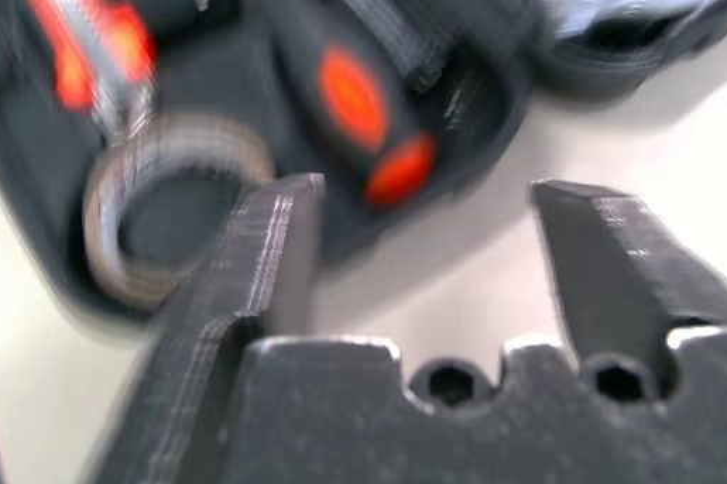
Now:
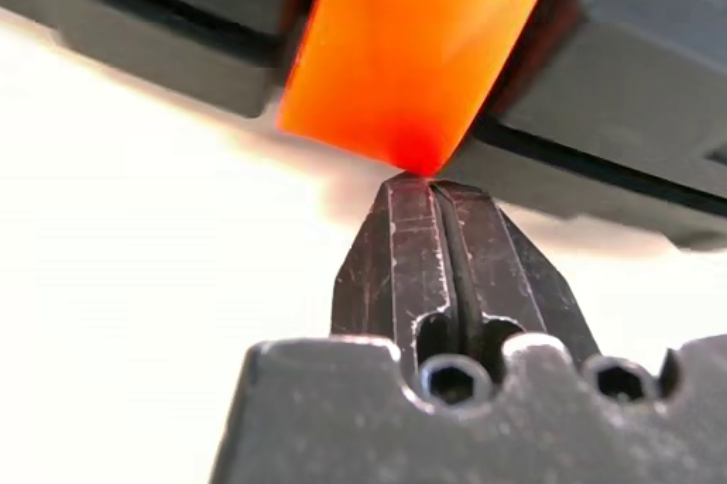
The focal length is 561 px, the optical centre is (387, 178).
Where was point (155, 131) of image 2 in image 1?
[10, 274]
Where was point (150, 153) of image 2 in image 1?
[7, 288]
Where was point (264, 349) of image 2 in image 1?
on the gripper
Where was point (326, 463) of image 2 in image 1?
on the gripper
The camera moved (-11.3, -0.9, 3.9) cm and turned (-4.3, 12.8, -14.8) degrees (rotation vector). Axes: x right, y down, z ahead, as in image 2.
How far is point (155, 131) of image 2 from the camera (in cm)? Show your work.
In image 1: (10, 274)
Lens distortion: small
Corrected for the turn = (10, 274) rotated by (4.3, -12.8, 14.8) degrees = (-215, 109)
Disparity in x = -215 − 155 = -370 px
Pixels from centre = -215 − 387 = -602 px
Depth = (focal length × move right − pixels from centre × move ahead) / disparity = (561 × (-11.3) − (-602) × 3.9) / (-370) = (-6339.3 − (-2347.8)) / (-370) = -3991.5 / (-370) = 10.8 cm
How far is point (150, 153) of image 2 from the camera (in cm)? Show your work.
In image 1: (7, 288)
Lens distortion: small
Corrected for the turn = (7, 288) rotated by (4.3, -12.8, 14.8) degrees = (-223, 124)
Disparity in x = -223 − 150 = -373 px
Pixels from centre = -223 − 387 = -610 px
Depth = (focal length × move right − pixels from centre × move ahead) / disparity = (561 × (-11.3) − (-610) × 3.9) / (-373) = (-6339.3 − (-2379)) / (-373) = -3960.3 / (-373) = 10.6 cm
